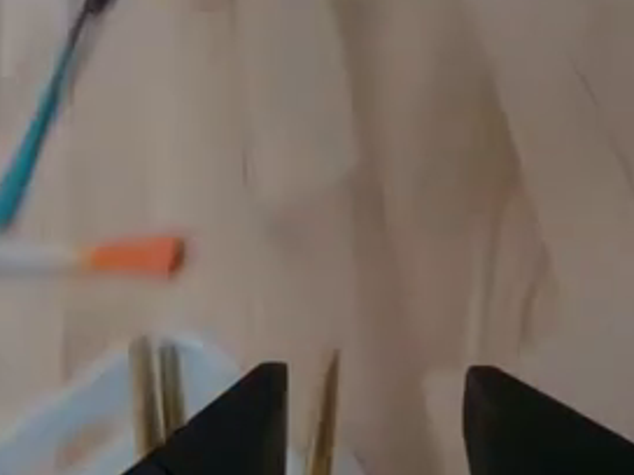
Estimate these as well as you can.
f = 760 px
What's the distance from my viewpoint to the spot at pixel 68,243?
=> 32.1 cm.
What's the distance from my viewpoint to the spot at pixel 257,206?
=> 28.6 cm.
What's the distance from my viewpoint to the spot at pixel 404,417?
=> 23.0 cm.
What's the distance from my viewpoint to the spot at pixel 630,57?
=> 24.7 cm.
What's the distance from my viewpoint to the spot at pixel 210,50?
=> 33.2 cm.
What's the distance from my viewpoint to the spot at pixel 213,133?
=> 31.1 cm.
